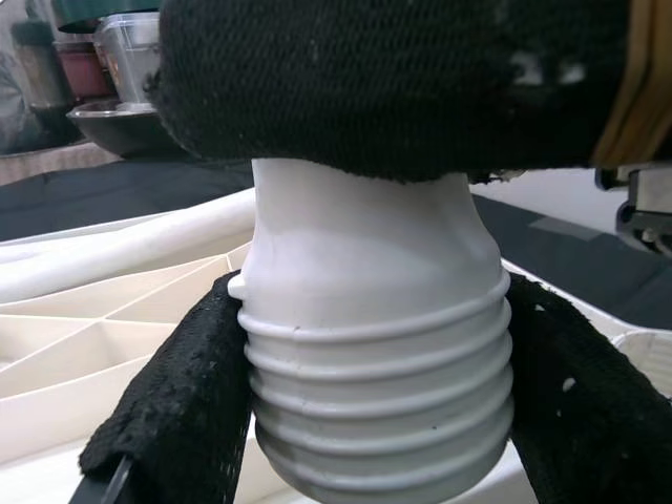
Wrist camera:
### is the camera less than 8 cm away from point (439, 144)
yes

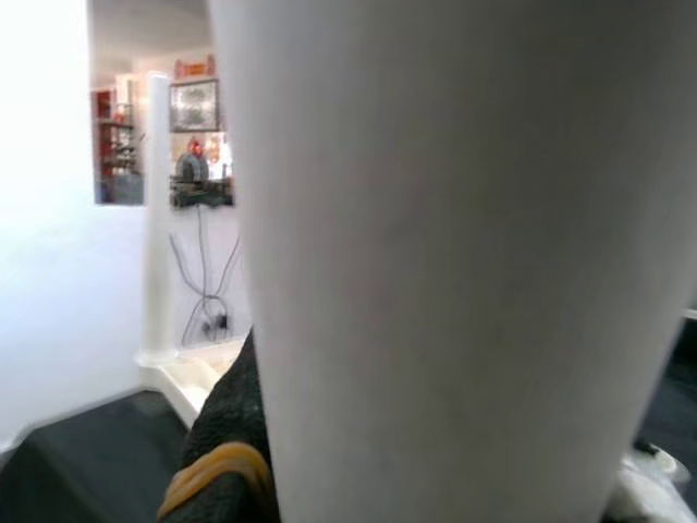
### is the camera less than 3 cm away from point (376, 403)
no

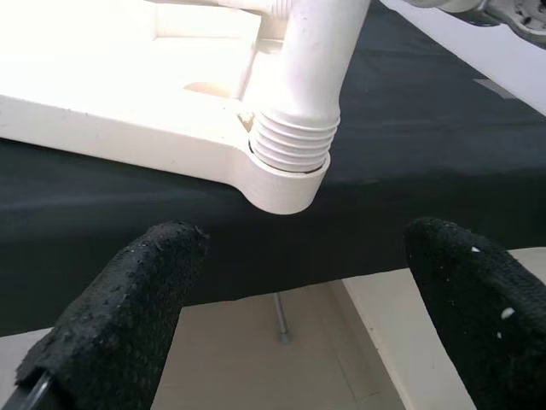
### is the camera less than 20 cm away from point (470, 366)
yes

